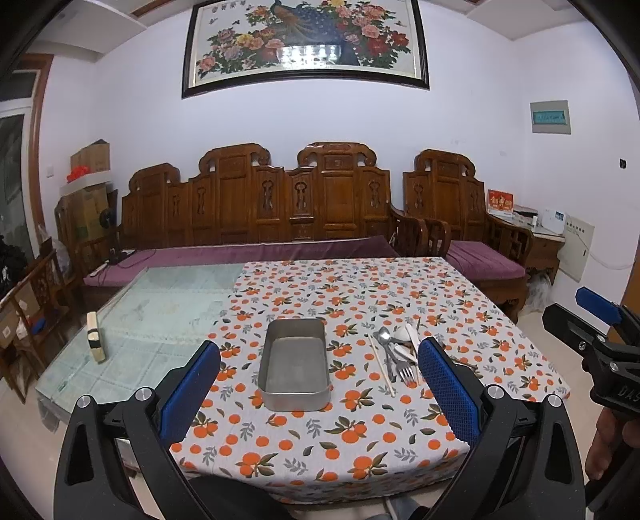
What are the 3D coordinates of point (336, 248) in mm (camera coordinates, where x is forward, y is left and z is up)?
(1424, -100, 137)

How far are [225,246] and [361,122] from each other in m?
1.242

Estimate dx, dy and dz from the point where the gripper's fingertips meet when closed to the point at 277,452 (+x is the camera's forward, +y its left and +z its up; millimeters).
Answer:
(170, 64, -242)

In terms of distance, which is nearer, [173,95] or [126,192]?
[173,95]

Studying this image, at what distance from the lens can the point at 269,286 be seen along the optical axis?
79.9 cm

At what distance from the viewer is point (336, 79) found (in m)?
1.304

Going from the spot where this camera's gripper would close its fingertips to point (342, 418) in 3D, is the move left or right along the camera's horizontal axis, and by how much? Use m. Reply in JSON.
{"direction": "right", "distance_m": 0.039}

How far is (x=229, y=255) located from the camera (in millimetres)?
1382

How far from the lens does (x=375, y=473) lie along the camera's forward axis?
10.41 inches

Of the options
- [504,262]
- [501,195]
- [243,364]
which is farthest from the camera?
[501,195]

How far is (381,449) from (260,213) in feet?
4.971

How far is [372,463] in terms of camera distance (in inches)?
10.97

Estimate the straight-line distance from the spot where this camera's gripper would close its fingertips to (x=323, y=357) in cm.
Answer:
39.7

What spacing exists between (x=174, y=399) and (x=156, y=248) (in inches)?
76.87

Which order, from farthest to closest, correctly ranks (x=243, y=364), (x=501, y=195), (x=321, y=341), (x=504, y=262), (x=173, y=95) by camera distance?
(x=501, y=195), (x=173, y=95), (x=504, y=262), (x=321, y=341), (x=243, y=364)

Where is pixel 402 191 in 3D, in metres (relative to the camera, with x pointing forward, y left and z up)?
(1.615, -0.591, 0.571)

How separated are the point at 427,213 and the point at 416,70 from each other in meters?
1.110

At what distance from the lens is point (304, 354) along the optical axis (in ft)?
1.672

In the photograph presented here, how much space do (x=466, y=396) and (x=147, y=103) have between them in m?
2.333

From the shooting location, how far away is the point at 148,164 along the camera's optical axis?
147.0 cm

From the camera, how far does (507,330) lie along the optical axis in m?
0.525

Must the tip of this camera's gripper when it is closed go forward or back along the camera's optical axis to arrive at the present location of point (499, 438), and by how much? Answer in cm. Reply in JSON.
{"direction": "back", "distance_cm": 8.7}

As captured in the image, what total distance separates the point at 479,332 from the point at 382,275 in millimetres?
403

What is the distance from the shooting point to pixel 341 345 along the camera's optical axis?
0.536 meters

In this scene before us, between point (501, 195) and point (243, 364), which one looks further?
point (501, 195)

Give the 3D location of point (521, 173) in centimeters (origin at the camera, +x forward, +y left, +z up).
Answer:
(148.6, -177.1, 86.5)

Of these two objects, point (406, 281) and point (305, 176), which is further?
point (305, 176)
